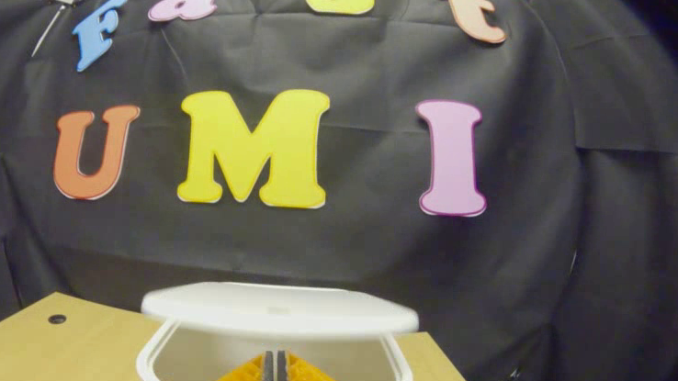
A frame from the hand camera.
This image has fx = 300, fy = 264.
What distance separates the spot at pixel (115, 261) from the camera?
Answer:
In this image, the depth of the spot at pixel (115, 261) is roughly 581 mm.
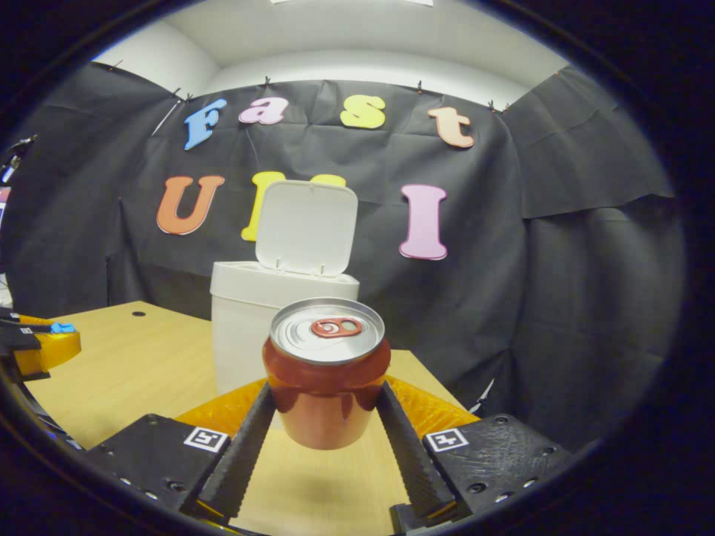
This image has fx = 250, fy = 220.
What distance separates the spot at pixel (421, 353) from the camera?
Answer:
In this image, the depth of the spot at pixel (421, 353) is roughly 799 mm.
